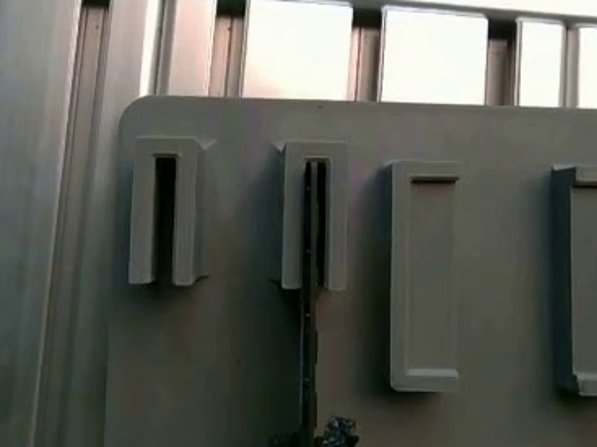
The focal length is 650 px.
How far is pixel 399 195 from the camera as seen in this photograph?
169 mm

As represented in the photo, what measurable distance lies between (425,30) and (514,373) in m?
0.10

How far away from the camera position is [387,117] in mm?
177

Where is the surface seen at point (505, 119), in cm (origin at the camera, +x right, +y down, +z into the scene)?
(5.7, -2.9, 18.1)

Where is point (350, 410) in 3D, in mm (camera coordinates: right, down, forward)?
(14, 50, 179)

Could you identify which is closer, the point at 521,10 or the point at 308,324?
the point at 308,324

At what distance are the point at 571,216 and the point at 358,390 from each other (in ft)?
0.24

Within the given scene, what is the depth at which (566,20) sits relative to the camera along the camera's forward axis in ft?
0.62

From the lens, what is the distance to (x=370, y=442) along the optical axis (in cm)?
18.0

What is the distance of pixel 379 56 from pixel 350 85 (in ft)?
0.04

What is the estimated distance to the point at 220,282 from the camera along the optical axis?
0.17 m

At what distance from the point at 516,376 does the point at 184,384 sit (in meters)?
0.09

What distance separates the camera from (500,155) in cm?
18.1

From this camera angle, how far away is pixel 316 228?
15.7cm

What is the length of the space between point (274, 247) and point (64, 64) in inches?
3.08

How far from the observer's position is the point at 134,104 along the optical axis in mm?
173

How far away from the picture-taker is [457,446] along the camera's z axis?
0.18 meters

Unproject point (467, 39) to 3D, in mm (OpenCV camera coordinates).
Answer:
(48, -53, 186)

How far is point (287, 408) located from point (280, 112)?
3.13 inches
